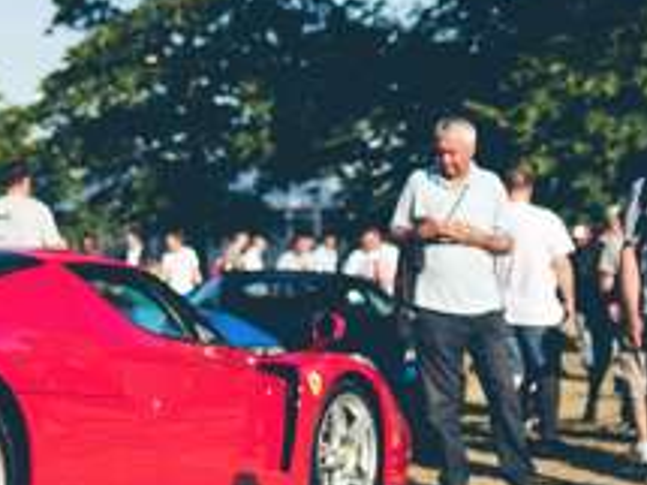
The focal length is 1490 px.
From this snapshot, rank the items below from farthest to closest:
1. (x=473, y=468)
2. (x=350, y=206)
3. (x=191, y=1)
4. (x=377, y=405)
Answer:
(x=191, y=1) → (x=350, y=206) → (x=473, y=468) → (x=377, y=405)

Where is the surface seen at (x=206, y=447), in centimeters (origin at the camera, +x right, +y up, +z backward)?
(-50, -88, -642)

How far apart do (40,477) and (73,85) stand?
105 feet

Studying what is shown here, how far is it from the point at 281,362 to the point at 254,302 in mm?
4991

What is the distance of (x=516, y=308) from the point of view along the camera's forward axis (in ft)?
36.8

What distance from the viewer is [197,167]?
36.3m

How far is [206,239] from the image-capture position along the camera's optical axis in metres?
36.7

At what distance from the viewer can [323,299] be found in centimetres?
1186

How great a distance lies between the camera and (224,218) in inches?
1427

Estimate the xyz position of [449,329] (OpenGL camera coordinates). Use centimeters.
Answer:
(67, -47, -834)

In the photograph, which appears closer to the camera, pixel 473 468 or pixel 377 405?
pixel 377 405

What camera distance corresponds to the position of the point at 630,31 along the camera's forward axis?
2101 cm

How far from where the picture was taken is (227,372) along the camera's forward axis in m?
6.61

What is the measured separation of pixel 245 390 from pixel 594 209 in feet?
49.4

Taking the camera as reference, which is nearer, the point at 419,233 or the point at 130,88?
the point at 419,233

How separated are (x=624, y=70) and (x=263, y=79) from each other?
1128 cm

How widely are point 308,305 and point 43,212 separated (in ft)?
7.21

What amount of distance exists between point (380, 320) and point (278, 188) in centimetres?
2098

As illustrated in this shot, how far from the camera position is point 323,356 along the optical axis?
749cm

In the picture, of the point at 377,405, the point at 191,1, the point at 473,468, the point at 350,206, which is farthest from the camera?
the point at 191,1

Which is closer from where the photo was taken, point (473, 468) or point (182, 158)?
point (473, 468)

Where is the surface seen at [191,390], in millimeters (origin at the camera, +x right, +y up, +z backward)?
(-560, -624, -6321)

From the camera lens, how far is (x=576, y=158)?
21.1 meters
